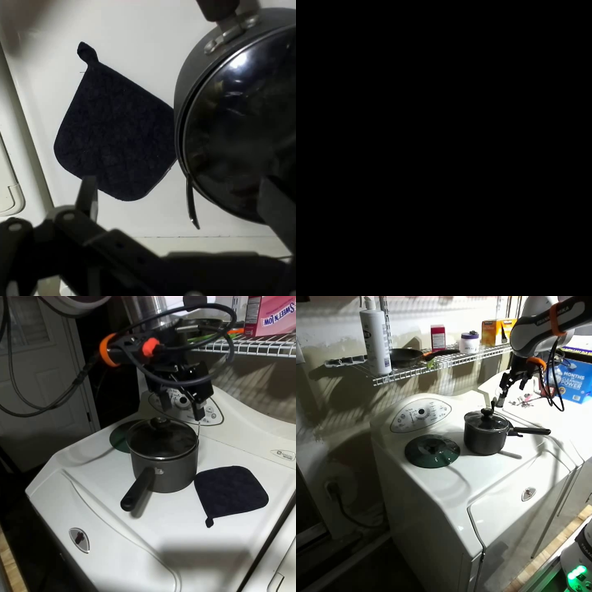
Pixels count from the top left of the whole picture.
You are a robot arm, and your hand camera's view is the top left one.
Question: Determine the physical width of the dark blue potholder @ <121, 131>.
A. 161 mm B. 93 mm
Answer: A

